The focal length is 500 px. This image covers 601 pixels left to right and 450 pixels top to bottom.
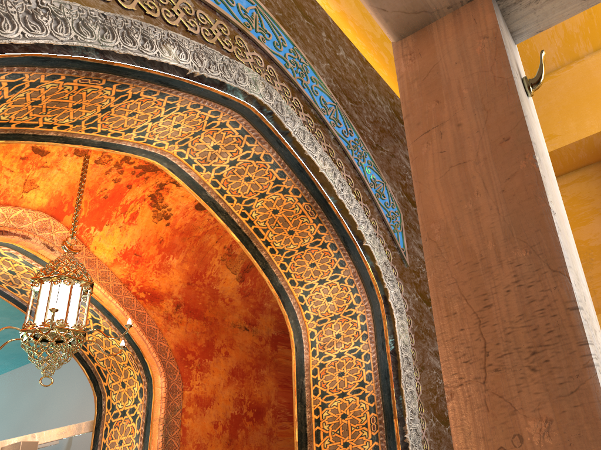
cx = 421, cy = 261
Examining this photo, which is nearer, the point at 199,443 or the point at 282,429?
the point at 199,443

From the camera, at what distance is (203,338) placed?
6.80 m

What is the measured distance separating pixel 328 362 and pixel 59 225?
329 cm

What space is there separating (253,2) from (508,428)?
4.63m

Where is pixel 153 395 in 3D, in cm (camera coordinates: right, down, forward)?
(-316, 161, 596)

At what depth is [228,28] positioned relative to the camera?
12.9 feet

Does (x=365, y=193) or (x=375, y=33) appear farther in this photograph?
(x=375, y=33)

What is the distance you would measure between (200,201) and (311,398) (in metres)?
2.17

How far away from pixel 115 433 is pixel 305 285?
3257 millimetres

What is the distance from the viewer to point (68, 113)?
3.21 meters

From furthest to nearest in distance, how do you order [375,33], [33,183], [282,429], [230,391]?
[282,429]
[230,391]
[375,33]
[33,183]

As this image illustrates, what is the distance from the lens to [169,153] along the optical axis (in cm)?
423

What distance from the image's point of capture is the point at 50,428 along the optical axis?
7.70 meters

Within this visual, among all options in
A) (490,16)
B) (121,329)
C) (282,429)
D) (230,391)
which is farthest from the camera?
(282,429)

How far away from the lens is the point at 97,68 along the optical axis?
282 centimetres

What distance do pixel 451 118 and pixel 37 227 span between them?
5760 mm

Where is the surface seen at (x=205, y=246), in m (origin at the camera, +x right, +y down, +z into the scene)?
(-2.96, -0.19, 6.85)

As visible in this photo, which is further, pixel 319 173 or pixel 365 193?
pixel 365 193

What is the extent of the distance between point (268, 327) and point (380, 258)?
3899 millimetres

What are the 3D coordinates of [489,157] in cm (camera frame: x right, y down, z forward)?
(13, -20, 97)

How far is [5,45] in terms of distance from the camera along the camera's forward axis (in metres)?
2.29

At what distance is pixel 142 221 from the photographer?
19.9 ft

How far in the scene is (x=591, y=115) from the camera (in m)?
6.73
